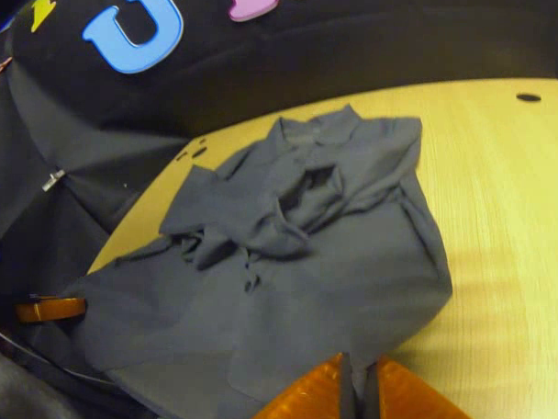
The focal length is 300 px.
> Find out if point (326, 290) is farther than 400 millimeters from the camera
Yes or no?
no
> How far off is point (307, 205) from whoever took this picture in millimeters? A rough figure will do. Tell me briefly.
305 millimeters.
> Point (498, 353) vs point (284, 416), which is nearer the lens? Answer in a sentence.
Point (284, 416) is closest.
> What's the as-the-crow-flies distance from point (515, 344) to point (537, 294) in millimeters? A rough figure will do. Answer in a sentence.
They're about 58 millimeters apart.
